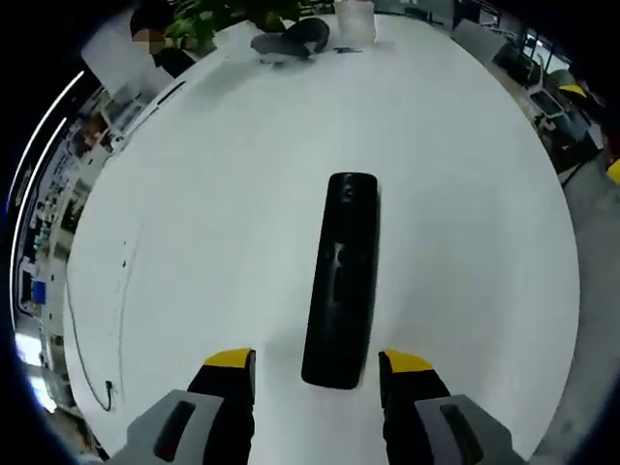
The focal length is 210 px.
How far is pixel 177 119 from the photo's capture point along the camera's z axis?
0.265 meters

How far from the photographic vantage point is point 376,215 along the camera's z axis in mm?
147

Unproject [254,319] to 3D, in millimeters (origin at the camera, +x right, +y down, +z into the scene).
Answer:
(-50, 54, 142)

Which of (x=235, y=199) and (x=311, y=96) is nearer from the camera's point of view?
(x=235, y=199)

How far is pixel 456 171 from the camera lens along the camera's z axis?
0.157 m

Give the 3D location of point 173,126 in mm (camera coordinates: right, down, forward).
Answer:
(-273, -225, 259)

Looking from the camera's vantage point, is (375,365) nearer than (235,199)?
Yes

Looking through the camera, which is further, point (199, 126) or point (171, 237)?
point (199, 126)

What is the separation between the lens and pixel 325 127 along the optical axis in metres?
0.191

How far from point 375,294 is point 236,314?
0.346ft

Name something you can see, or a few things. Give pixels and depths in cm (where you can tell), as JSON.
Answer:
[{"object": "white table", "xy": [223, 194], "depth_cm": 18.1}, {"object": "thin black cable", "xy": [108, 387]}, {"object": "long black remote control", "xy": [342, 281], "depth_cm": 13.0}]

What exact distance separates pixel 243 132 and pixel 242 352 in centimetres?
23.2

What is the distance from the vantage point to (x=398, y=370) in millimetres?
79

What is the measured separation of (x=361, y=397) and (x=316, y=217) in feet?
0.466

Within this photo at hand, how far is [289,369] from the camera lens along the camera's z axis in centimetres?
12.8

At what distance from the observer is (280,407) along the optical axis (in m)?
0.119

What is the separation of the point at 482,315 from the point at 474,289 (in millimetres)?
24

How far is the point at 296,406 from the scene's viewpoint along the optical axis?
0.119 meters
